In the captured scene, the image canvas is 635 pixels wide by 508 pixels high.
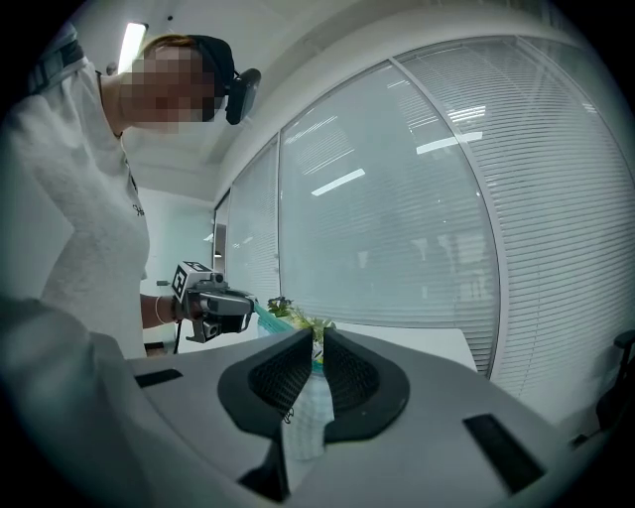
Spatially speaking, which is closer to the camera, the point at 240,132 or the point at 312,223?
the point at 312,223

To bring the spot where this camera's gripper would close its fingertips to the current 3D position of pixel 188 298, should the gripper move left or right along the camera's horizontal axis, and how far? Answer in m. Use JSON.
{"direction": "left", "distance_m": 0.224}

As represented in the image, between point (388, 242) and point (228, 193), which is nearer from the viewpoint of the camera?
point (388, 242)

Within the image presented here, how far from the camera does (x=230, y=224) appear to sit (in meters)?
1.653

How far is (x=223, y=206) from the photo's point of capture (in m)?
2.124

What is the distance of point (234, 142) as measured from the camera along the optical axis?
2039 millimetres

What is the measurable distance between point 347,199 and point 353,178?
11.4cm

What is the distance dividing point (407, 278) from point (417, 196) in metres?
0.315

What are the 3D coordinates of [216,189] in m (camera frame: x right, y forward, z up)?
(-1.884, 2.333, 1.249)

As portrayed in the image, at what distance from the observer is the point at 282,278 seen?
0.954 meters

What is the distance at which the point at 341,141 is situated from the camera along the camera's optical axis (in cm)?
71.5

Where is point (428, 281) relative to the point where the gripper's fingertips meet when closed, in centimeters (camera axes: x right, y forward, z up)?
(40.1, 35.8, -3.7)

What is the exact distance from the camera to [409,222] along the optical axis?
515 millimetres

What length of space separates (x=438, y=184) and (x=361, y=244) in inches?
15.42

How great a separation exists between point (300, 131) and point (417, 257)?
1.184 metres

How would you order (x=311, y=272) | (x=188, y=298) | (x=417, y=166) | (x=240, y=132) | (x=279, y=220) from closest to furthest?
(x=188, y=298)
(x=417, y=166)
(x=311, y=272)
(x=279, y=220)
(x=240, y=132)

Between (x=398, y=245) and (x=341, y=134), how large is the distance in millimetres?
704

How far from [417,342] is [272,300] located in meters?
0.543

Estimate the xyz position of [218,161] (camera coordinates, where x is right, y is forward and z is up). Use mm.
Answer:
(-2028, 2419, 1937)

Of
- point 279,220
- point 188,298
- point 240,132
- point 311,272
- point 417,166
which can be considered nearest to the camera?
point 188,298

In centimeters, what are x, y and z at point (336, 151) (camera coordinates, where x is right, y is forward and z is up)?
(10.3, 73.6, 58.8)

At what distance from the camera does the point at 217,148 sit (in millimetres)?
2091

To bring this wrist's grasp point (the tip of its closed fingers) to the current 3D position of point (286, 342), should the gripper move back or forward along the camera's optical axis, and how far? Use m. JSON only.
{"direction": "back", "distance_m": 0.022}

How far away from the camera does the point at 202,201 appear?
221.3 centimetres

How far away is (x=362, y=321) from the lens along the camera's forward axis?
61.0cm

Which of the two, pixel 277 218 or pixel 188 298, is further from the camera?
pixel 277 218

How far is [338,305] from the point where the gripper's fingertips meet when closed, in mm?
619
